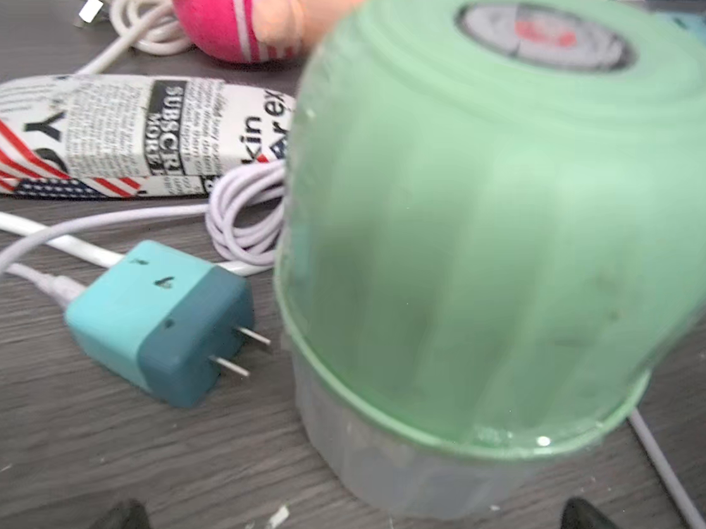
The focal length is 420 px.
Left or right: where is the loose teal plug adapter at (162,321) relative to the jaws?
Left
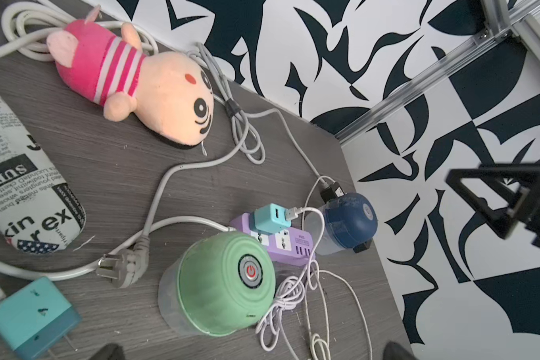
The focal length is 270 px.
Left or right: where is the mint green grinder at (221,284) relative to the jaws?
Left
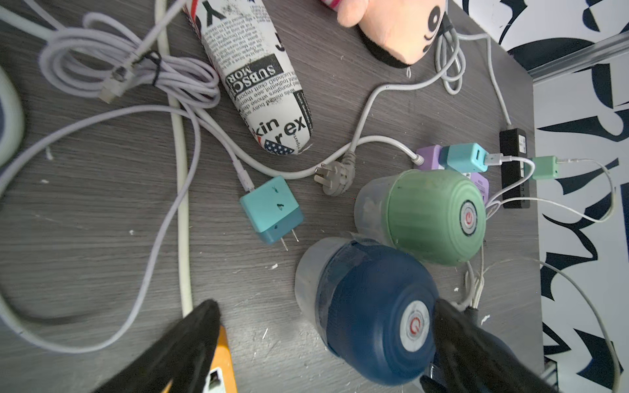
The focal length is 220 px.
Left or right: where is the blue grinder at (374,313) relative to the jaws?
Right
